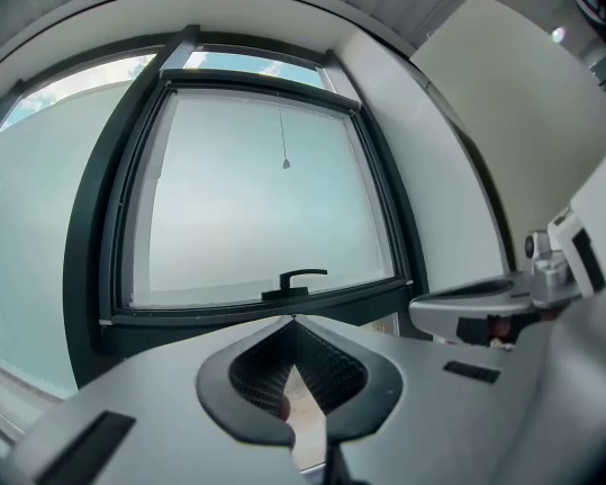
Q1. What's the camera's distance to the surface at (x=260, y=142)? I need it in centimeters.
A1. About 51.6 cm from the camera.

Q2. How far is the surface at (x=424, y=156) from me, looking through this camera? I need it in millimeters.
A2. It's about 479 mm away.

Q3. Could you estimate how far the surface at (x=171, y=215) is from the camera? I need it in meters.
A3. The camera is 0.361 m from the surface at (x=171, y=215).

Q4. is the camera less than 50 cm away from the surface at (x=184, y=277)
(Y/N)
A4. Y

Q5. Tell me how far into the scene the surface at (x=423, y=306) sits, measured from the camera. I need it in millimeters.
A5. 120 mm or so.

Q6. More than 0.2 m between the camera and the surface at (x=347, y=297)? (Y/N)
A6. Y

